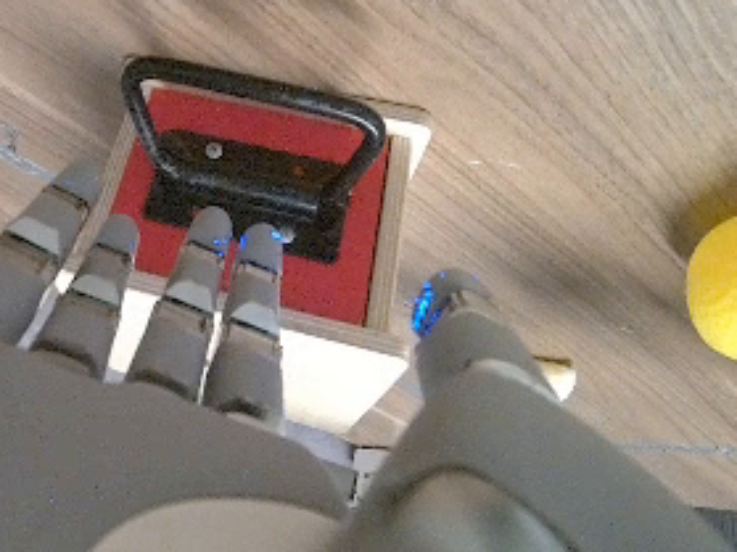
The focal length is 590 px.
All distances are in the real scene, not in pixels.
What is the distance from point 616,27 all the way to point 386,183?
0.092 metres

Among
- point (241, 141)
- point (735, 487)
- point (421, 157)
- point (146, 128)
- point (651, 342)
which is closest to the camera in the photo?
point (146, 128)

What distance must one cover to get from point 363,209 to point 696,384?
33.9cm

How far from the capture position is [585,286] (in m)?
0.401

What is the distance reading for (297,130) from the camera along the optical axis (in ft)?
0.850

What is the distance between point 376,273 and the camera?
253 mm

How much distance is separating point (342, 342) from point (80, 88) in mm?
187

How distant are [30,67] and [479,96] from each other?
222mm

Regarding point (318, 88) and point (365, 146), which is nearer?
point (365, 146)

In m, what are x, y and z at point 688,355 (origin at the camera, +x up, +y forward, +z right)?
(-0.045, 0.460, 0.194)

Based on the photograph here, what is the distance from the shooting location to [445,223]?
35.7 centimetres

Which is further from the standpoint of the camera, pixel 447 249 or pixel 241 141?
pixel 447 249

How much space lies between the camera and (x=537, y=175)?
0.312 m

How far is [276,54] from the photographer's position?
0.835 ft

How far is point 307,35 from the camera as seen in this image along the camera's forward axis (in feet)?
0.801

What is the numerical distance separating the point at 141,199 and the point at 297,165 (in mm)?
70

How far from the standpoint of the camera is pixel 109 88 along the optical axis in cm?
28.1

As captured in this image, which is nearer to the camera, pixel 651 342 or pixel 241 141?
pixel 241 141

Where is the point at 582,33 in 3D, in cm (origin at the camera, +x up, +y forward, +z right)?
(8.1, 23.7, 7.1)

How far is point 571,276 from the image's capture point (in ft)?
1.284

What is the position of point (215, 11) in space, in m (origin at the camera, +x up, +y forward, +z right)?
(0.103, 0.235, -0.063)

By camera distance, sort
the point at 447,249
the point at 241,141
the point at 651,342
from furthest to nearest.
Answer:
the point at 651,342
the point at 447,249
the point at 241,141

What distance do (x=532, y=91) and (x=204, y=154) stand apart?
0.135m
